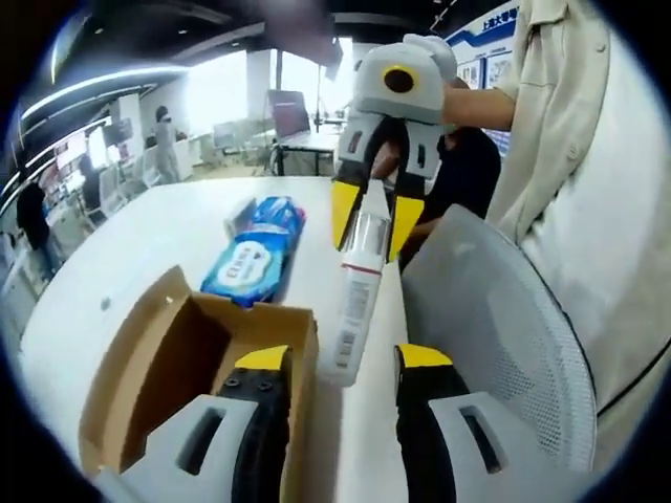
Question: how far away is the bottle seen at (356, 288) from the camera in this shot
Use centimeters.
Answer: Approx. 13.4 cm

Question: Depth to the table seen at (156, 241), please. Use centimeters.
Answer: Approx. 43.8 cm

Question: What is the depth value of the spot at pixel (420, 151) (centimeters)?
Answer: Approx. 16.2 cm

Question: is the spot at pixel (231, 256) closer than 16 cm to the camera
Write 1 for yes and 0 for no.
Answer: 0

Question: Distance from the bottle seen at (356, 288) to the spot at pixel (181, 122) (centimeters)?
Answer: Approx. 571.7 cm

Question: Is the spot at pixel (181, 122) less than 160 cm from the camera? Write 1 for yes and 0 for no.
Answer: 0

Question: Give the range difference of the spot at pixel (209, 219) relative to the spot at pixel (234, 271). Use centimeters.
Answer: Approx. 21.0 cm

